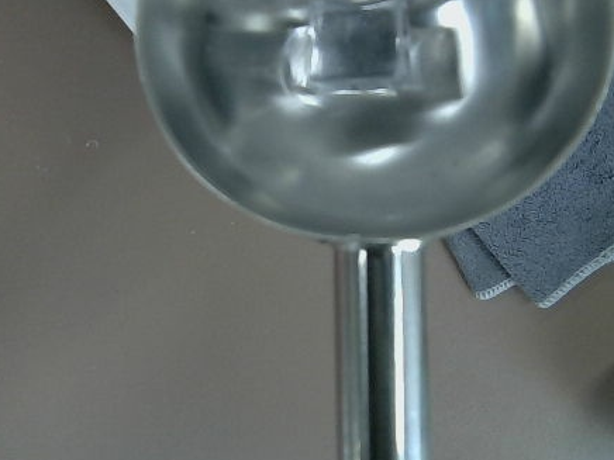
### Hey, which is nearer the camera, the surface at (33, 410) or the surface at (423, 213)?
The surface at (423, 213)

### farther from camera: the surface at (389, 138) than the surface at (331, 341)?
No

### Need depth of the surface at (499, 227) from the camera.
About 32.5 centimetres

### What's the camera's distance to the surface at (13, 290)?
About 33.8 centimetres

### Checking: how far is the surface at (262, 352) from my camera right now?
About 35.3 centimetres

